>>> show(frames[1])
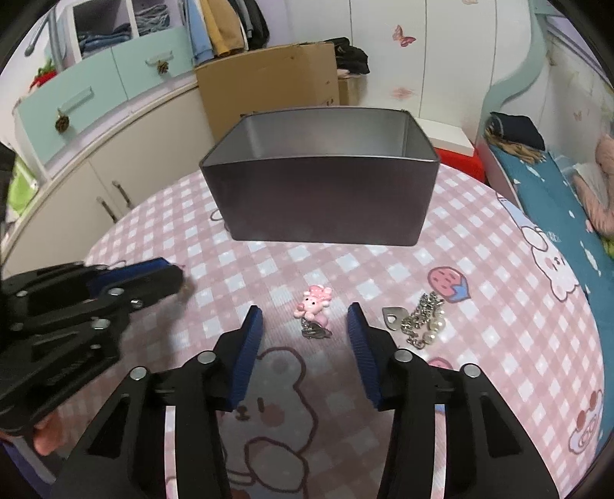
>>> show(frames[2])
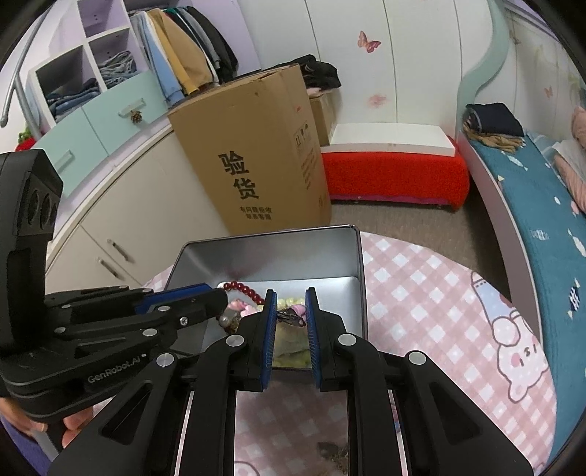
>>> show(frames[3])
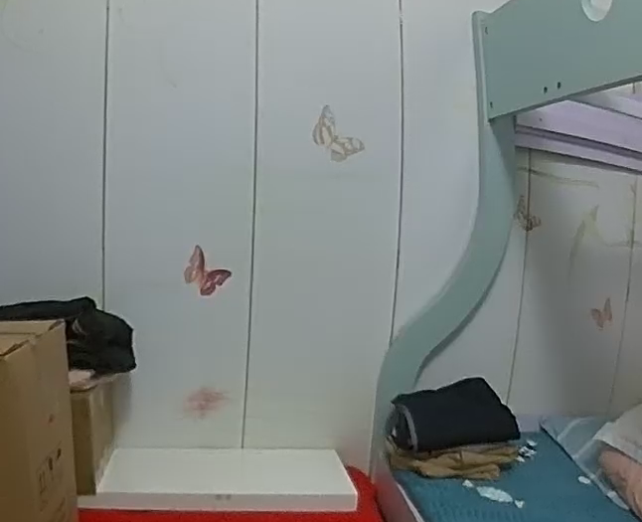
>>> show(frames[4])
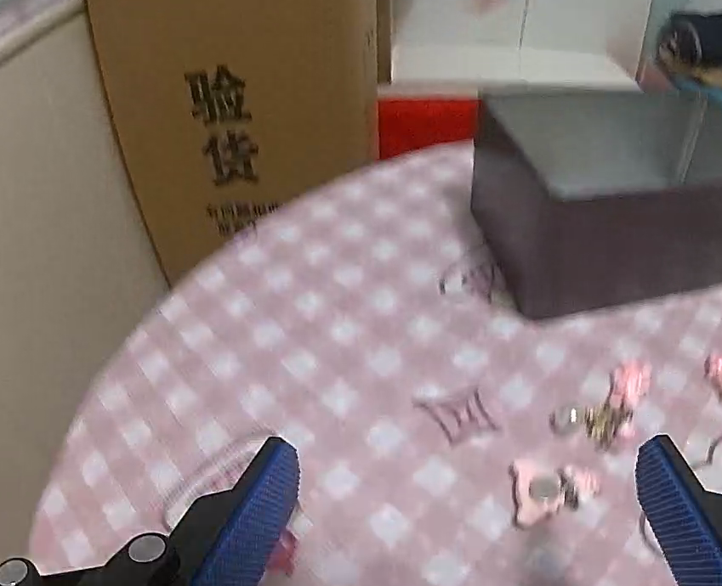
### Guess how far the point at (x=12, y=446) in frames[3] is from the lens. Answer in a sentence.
The point at (x=12, y=446) in frames[3] sits about 34.6 inches away.

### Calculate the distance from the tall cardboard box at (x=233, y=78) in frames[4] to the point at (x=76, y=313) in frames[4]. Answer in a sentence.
I'd say 18.0 inches.

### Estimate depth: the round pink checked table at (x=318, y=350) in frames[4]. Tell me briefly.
Looks like 8.7 inches.

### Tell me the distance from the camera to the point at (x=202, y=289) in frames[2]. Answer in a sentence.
It's 6.0 inches away.

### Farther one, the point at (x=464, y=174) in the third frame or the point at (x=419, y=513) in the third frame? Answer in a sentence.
The point at (x=464, y=174) in the third frame, it's more distant.

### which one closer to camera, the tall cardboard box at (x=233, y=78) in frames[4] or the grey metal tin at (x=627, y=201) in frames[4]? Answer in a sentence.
The grey metal tin is closer to the camera.

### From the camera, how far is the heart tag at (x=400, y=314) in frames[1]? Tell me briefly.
Maybe 5.0 inches.

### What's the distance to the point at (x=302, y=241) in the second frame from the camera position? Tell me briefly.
Roughly 6.5 inches.

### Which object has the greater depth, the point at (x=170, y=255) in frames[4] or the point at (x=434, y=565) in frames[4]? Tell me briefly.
Farther: the point at (x=170, y=255) in frames[4]

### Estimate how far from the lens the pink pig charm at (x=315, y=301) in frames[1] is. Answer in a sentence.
The depth is 5.4 inches.

